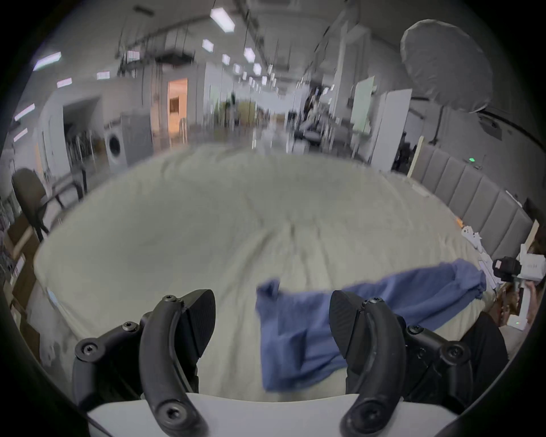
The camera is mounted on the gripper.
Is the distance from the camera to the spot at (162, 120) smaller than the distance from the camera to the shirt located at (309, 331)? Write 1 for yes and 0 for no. 0
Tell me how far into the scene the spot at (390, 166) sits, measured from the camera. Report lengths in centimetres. 232.9 cm
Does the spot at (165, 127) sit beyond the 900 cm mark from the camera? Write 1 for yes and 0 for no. 0
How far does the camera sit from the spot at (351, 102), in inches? 169.4 in
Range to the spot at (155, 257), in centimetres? 25.4 cm
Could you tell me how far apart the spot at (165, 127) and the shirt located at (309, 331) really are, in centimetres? 811.9 cm
